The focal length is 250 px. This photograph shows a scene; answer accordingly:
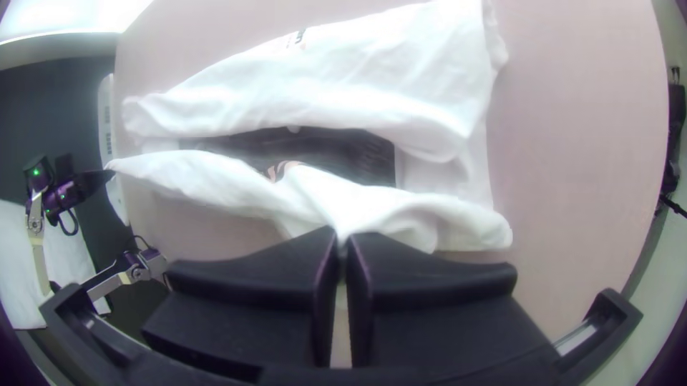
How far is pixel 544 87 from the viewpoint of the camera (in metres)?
0.146

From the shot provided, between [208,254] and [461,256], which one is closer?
[461,256]

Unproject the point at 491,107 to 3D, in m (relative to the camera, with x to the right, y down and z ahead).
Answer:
(0.119, -0.046, 0.170)

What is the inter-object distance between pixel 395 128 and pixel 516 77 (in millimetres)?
117

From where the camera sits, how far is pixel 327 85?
0.174m

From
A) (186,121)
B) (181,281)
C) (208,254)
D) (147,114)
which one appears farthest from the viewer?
(208,254)

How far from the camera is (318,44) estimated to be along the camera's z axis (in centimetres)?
17.3

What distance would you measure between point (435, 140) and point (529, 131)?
94mm

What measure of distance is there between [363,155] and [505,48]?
15.5 centimetres

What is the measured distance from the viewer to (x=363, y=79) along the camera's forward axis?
6.42 inches

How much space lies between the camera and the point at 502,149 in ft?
0.568

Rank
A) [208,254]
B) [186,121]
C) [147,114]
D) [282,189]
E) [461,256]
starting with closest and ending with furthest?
[282,189]
[461,256]
[186,121]
[147,114]
[208,254]

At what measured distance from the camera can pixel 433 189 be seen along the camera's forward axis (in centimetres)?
18.5

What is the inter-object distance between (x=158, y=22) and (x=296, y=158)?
0.456 metres

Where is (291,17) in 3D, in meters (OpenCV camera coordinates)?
(-0.055, -0.154, 0.221)

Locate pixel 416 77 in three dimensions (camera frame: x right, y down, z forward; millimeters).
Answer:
(47, -56, 148)

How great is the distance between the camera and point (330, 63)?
0.560 ft

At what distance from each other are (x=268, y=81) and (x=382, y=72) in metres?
0.100

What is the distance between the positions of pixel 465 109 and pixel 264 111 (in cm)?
15.8

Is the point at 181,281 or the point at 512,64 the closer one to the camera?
the point at 181,281

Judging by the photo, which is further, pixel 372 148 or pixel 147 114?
pixel 147 114

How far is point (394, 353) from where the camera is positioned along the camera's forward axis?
29 mm

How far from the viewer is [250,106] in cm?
20.8
